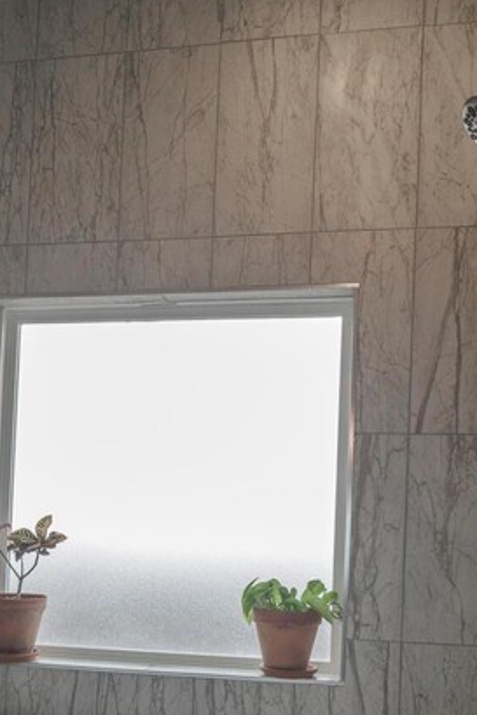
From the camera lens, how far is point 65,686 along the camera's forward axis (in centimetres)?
258

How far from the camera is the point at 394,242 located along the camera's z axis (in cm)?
274

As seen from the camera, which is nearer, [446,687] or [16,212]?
[446,687]

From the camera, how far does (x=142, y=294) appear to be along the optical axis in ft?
9.40

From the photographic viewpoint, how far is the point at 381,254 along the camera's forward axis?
274cm

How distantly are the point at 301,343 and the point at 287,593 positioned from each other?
80 centimetres

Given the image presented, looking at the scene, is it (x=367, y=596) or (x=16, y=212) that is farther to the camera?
(x=16, y=212)

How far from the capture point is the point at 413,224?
9.01ft

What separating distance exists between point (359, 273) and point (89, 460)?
1.04 m

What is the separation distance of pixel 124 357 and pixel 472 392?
1.12 metres

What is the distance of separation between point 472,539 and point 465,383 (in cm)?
44

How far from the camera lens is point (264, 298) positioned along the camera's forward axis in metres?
2.84

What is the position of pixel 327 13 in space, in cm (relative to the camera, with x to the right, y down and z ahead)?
(26, -98, 295)

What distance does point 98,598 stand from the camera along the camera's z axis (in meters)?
2.82

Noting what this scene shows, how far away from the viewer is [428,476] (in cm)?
256

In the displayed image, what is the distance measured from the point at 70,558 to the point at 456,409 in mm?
1300

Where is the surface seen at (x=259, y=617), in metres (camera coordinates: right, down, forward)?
(0.06, 0.75, 2.53)

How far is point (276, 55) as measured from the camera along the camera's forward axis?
2950 millimetres

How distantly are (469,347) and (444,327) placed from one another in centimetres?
9

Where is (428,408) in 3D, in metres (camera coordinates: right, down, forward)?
(0.54, 0.15, 2.61)
